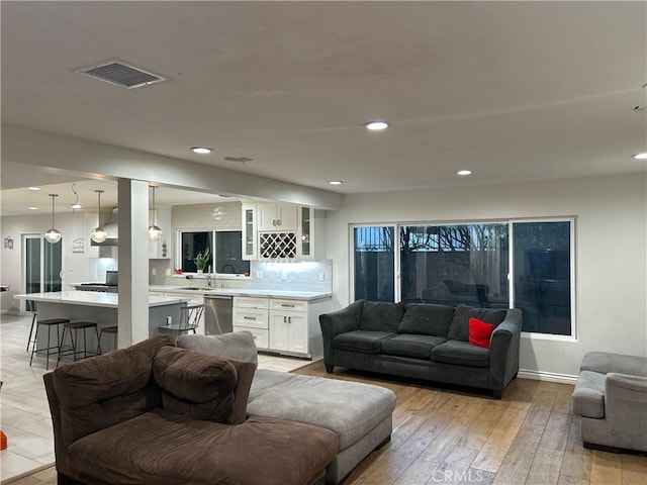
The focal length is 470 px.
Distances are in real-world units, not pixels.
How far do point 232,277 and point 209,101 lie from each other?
19.1 feet

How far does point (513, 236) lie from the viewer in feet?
19.5

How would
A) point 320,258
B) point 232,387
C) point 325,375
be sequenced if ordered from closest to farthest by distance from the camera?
point 232,387 → point 325,375 → point 320,258

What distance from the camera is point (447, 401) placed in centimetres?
484

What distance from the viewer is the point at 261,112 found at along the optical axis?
282cm

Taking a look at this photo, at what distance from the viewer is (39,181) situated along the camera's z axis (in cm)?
512

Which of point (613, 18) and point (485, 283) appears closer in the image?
point (613, 18)

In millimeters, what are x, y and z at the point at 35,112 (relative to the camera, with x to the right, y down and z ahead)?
(-1706, -771, 2811)

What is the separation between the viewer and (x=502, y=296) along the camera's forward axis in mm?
6035

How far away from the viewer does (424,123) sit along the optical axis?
3.07 metres

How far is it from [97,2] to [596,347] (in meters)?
5.71

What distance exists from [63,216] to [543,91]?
10480mm

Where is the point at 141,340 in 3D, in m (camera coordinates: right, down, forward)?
(-1.52, 0.81, 3.95)

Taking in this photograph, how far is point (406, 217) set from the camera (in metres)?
6.54

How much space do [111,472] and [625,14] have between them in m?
3.17

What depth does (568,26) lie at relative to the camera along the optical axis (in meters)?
1.74

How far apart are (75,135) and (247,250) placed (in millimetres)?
4369

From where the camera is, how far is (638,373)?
4371 mm

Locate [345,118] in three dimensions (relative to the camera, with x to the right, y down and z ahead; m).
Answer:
(0.14, -0.77, 2.96)

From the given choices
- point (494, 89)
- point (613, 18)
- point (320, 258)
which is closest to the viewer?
point (613, 18)

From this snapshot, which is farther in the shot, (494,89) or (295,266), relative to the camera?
(295,266)

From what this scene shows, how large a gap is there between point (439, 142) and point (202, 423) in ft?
8.47

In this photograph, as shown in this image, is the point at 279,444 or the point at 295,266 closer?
the point at 279,444
